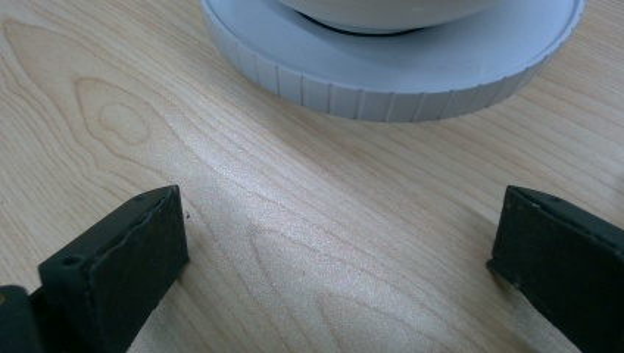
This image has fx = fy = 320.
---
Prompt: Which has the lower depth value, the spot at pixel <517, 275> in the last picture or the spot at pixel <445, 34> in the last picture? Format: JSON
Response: {"result": "spot at pixel <517, 275> in the last picture"}

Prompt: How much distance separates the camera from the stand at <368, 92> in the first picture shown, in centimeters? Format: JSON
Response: {"result_cm": 10.6}

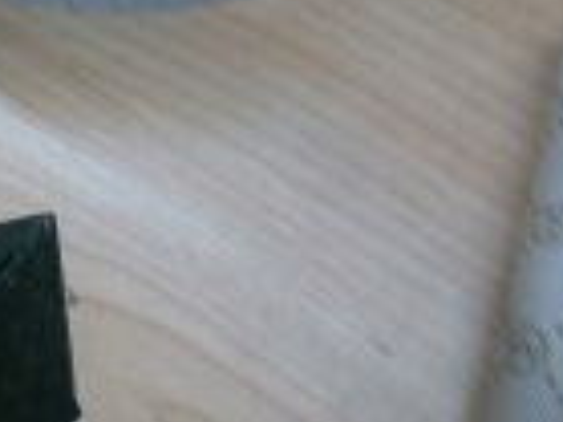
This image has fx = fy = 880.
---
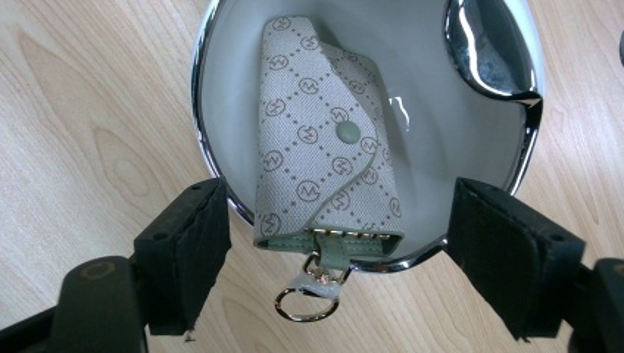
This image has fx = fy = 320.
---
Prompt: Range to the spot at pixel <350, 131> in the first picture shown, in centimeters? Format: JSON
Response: {"result_cm": 11.5}

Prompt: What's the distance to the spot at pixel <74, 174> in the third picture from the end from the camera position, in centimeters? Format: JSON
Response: {"result_cm": 10.8}

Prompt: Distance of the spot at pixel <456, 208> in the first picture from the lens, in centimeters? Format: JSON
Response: {"result_cm": 10.1}

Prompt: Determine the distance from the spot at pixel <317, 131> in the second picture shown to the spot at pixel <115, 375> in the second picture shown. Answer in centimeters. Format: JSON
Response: {"result_cm": 6.3}

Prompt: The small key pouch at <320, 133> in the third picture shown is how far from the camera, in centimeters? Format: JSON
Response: {"result_cm": 12.7}

